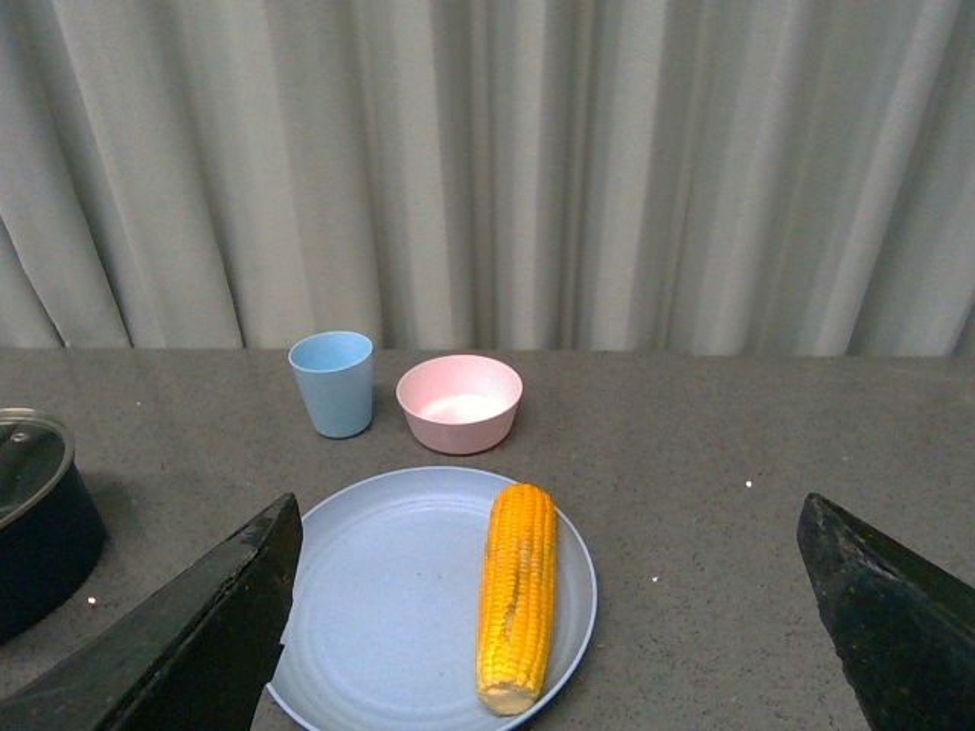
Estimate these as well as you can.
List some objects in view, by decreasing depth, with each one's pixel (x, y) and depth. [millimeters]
gray curtain: [718, 177]; 654 mm
pink bowl: [454, 404]; 636 mm
blue cup: [332, 372]; 544 mm
black pot: [54, 535]; 414 mm
light blue plate: [380, 632]; 396 mm
yellow corn cob: [518, 579]; 379 mm

